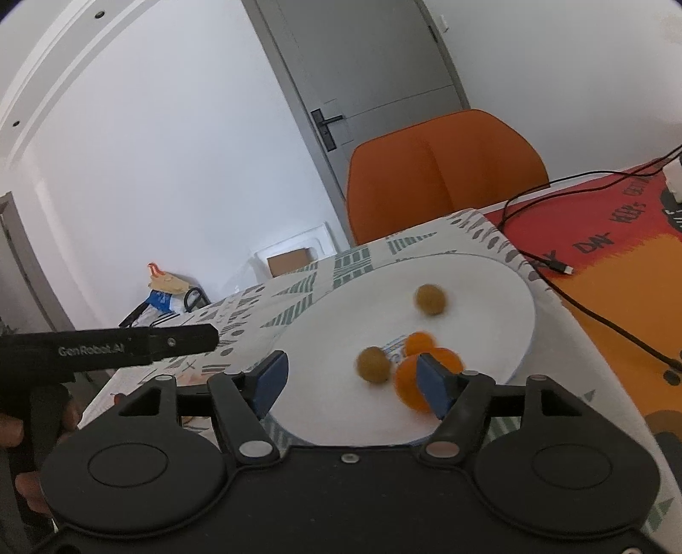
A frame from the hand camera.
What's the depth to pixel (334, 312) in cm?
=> Around 29.5 centimeters.
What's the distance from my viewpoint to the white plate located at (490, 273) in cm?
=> Close to 23.3 centimeters.
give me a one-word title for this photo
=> gripper
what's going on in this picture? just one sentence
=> a black gripper is held in front of a white plate with some round orange and brownish items on it, on a patterned tablecloth with an orange chair and a grey door behind.
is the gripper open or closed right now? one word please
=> open
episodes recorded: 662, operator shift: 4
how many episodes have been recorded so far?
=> 662 episodes
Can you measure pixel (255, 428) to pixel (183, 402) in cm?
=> Approximately 3.2 centimeters.
